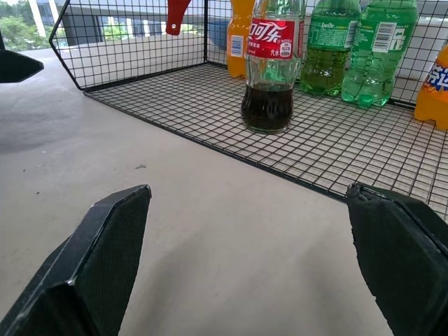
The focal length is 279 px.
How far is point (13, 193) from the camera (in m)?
0.202
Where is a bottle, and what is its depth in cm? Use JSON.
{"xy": [269, 70], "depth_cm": 27.0}
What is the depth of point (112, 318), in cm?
6.7
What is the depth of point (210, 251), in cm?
15.9
